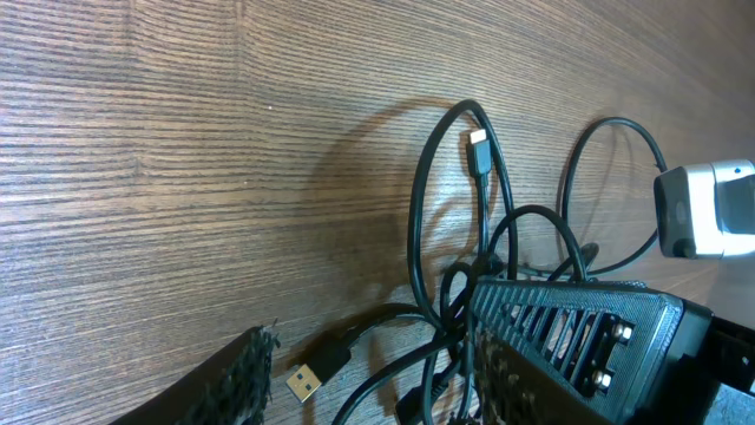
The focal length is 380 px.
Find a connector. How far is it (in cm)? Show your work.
Location: (328, 358)
Edges: (293, 391), (343, 341)
Span in pixels = √((343 − 293)² + (391 − 341)²) = 71 px
True span ≈ 3.2 cm
Depth = focal length × true span ÷ span in pixels = 380 × 3.2 ÷ 71 = 17.1 cm
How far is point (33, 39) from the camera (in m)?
0.12
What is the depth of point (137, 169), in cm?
13.4
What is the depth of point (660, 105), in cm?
40.2
